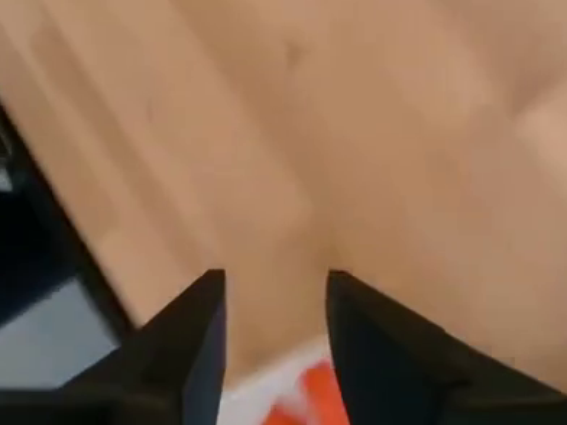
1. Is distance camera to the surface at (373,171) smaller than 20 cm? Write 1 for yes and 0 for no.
0
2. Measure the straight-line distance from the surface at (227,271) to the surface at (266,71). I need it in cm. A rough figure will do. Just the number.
16
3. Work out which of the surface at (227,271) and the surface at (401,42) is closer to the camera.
surface at (401,42)
